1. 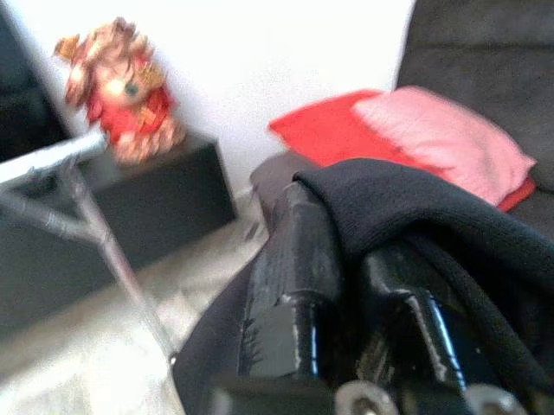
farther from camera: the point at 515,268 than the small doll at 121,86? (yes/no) No
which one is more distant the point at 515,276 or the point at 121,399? The point at 121,399
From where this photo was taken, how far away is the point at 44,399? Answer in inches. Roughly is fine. 41 inches
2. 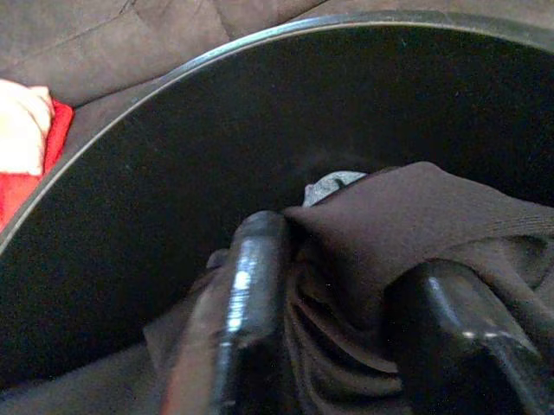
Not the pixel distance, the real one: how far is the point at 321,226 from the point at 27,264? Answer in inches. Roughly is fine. 7 inches
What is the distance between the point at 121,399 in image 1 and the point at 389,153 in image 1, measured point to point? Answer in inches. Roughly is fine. 38 inches
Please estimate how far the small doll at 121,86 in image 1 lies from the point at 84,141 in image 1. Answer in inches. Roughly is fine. 23 inches
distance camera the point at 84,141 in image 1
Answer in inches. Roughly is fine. 21 inches
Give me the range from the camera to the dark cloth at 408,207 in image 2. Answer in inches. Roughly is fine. 3 inches
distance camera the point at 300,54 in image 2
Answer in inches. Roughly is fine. 7 inches
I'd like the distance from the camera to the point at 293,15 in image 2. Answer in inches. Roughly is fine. 29 inches
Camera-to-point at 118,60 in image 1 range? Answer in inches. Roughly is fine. 40 inches
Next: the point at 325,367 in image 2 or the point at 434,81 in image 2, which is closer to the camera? The point at 325,367 in image 2
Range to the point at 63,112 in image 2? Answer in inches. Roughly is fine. 30 inches
